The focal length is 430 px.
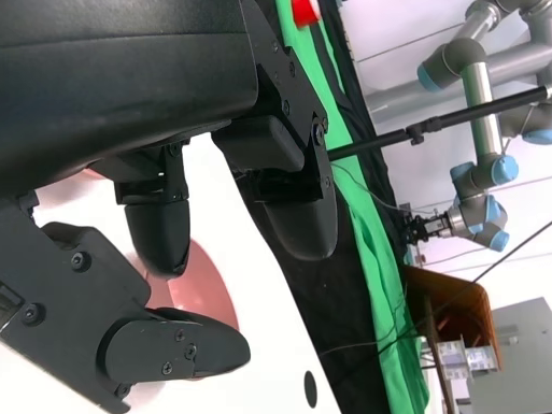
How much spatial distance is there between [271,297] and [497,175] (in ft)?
2.529

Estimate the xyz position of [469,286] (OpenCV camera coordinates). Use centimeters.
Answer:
(47.7, 19.7, 105.3)

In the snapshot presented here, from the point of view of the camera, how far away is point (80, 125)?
62mm

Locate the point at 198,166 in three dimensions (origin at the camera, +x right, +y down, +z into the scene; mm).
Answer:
(-100, -52, 548)

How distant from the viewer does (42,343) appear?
80mm

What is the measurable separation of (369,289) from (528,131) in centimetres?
98.8

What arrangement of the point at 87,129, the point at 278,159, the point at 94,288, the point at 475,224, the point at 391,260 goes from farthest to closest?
the point at 475,224
the point at 391,260
the point at 278,159
the point at 94,288
the point at 87,129

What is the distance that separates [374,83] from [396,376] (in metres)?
1.311

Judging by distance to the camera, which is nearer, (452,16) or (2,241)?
(2,241)

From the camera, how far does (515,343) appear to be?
4.598ft

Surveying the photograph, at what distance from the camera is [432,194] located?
184.5 centimetres

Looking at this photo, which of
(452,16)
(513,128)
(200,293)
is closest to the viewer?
(200,293)

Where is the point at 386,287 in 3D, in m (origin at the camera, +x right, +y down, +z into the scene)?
(0.252, 0.184, 0.972)

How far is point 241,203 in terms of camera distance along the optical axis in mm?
649

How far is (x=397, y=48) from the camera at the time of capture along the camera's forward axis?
5.995ft

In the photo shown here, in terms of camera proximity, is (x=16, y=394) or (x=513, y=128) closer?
(x=16, y=394)

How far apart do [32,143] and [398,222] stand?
133.7cm

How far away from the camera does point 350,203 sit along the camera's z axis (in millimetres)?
911

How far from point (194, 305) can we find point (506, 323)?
4.743ft

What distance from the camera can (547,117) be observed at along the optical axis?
1452 mm

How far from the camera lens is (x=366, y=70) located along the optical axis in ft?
6.156
